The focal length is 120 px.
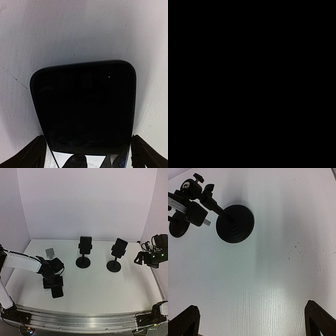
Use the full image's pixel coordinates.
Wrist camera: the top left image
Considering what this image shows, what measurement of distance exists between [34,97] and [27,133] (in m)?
0.042

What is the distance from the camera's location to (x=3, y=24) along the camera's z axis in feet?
0.220

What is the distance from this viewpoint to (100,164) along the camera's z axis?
0.336 feet

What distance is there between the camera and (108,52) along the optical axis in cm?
7.8

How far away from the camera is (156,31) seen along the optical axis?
0.075m

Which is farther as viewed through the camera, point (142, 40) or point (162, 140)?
point (162, 140)

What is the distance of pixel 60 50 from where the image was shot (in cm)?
7.6

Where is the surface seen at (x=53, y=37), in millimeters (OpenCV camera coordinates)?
(-20, -31, 73)

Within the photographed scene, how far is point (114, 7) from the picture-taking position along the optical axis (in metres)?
0.069

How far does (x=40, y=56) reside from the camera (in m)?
0.076

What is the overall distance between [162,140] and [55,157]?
0.121m

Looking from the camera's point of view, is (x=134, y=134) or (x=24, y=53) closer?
(x=24, y=53)

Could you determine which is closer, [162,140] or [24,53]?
[24,53]

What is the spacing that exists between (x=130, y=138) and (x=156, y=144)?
54 millimetres

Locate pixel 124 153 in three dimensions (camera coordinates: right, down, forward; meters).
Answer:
(0.038, 0.066, 0.095)

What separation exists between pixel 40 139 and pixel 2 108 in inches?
1.68

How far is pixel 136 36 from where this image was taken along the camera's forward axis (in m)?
0.076
